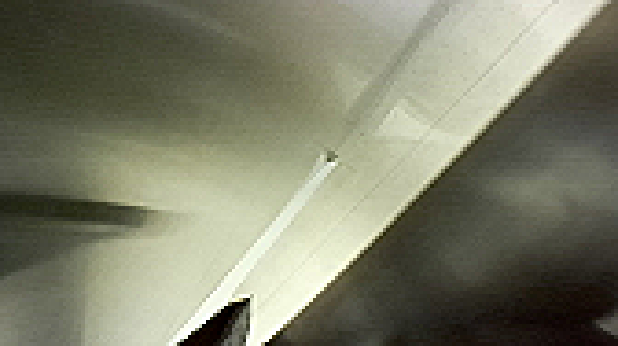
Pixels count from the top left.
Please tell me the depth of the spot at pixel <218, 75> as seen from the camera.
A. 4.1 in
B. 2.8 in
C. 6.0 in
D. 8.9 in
C. 6.0 in
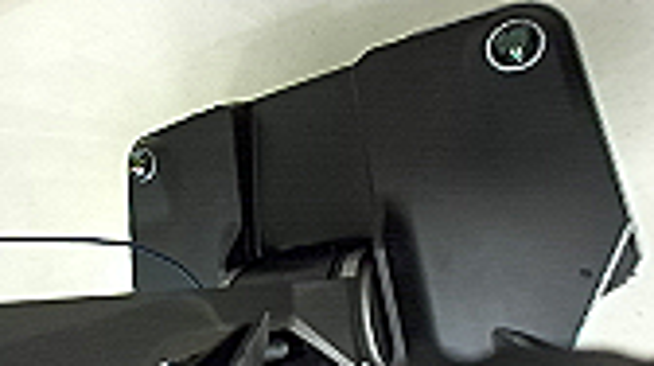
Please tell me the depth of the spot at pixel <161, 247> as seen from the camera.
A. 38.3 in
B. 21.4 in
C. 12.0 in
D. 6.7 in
B. 21.4 in
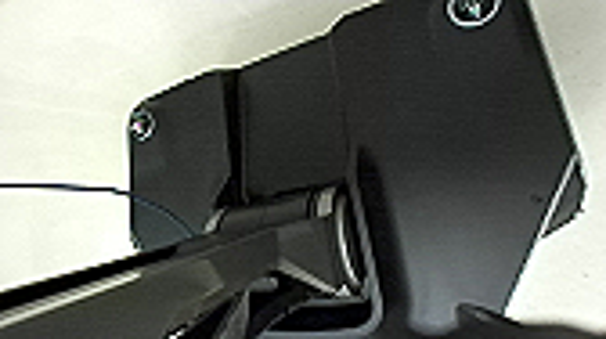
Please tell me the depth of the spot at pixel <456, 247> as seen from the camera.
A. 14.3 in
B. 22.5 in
A. 14.3 in
